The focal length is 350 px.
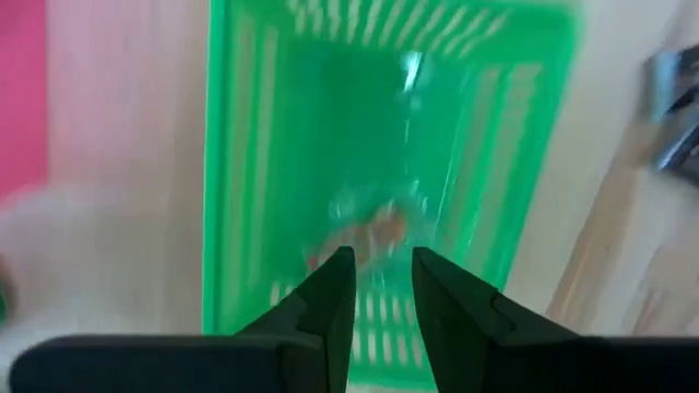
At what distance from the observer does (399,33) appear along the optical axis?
5.68 inches

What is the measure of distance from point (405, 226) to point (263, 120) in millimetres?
85

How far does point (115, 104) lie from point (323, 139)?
0.099 meters

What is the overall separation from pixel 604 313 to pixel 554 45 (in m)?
0.174

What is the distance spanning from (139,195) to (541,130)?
0.600 feet

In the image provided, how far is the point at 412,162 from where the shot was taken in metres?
0.173

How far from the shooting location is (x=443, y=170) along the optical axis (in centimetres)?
17.4

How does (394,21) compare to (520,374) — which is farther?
(394,21)

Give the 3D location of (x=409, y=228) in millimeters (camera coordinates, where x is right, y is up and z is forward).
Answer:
(28, -15, 179)

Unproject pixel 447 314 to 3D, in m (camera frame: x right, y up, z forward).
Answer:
(0.021, -0.025, 0.077)

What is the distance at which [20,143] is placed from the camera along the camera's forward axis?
6.48 inches

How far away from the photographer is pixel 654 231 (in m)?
0.193

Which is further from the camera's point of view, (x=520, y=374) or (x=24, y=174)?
(x=24, y=174)

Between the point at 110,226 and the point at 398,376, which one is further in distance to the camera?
the point at 110,226

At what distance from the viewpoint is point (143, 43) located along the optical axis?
0.157 metres

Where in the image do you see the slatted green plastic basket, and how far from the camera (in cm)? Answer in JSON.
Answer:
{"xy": [273, 131], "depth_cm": 16.4}

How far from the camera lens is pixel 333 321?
6.4cm

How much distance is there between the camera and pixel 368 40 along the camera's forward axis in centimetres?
15.2
